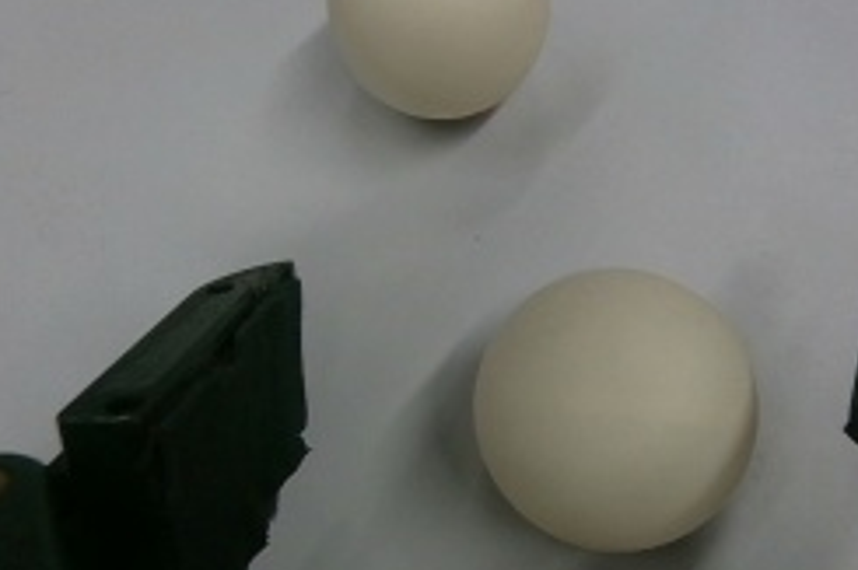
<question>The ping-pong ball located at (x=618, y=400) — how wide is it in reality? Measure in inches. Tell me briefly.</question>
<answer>The ping-pong ball located at (x=618, y=400) measures 1.5 in across.</answer>
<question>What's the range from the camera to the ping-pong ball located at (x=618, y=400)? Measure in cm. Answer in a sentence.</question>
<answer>Seen from the camera, the ping-pong ball located at (x=618, y=400) lies at a depth of 9.4 cm.</answer>
